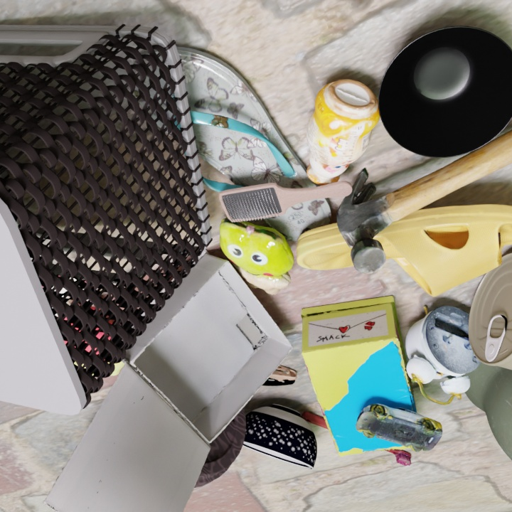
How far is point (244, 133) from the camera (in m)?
0.64
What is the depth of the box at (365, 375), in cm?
84.5
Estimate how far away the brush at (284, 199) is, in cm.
66.9
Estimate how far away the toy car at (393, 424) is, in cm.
80.8
